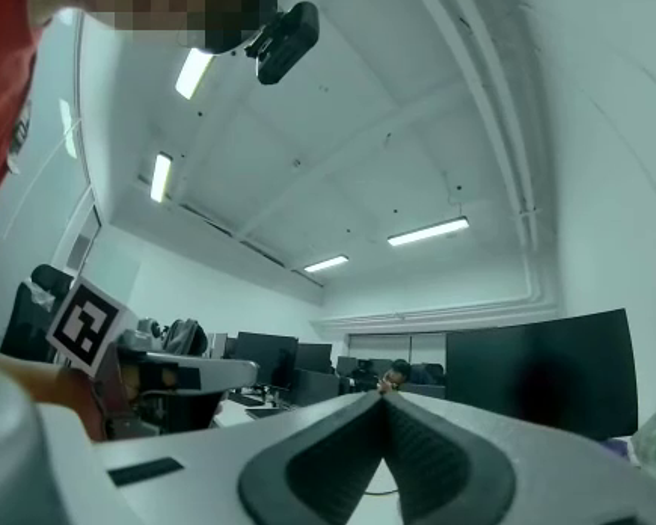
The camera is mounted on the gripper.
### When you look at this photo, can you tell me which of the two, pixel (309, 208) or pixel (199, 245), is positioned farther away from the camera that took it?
Pixel (199, 245).

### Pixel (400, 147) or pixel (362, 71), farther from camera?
Pixel (400, 147).

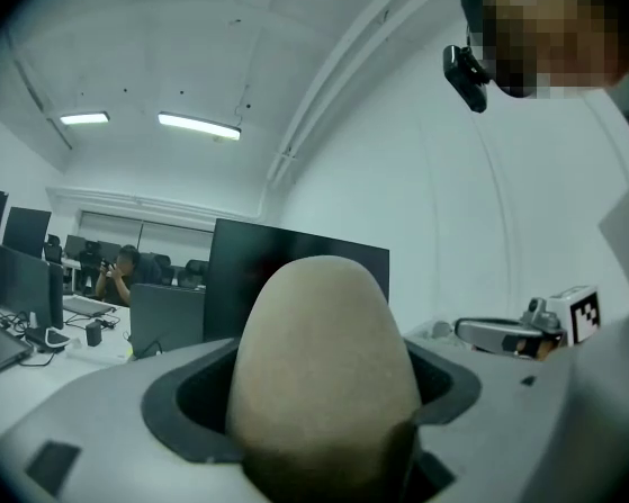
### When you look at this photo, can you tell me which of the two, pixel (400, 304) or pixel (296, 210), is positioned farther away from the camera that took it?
Pixel (296, 210).

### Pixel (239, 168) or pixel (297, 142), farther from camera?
Pixel (239, 168).

